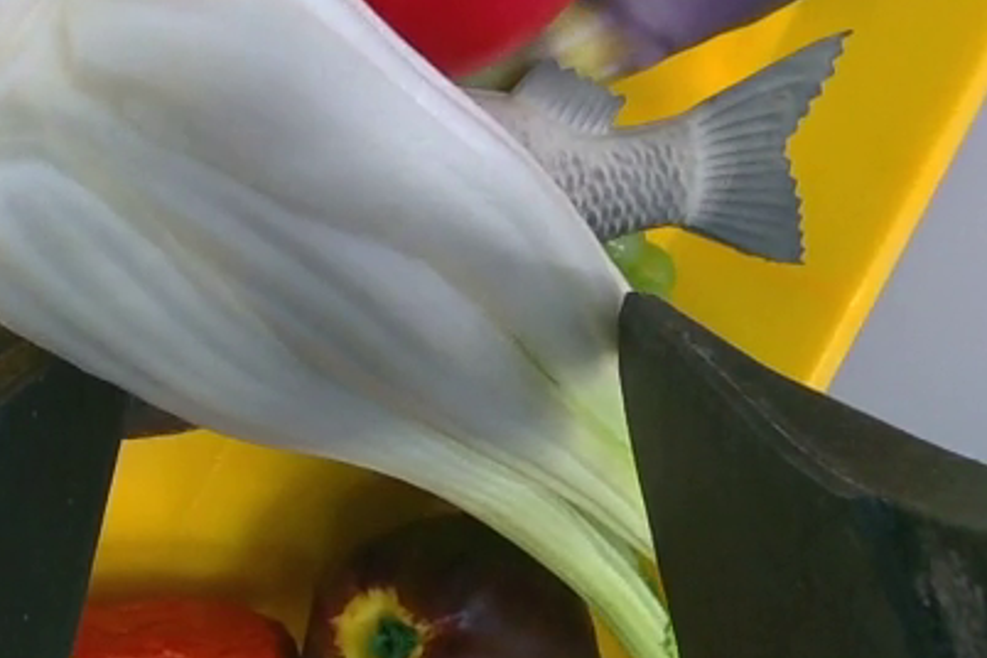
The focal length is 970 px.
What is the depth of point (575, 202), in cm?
19.1
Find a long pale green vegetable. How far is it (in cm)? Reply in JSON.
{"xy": [165, 148], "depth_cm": 10.5}
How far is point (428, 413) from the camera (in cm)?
13.3
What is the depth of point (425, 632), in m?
0.207
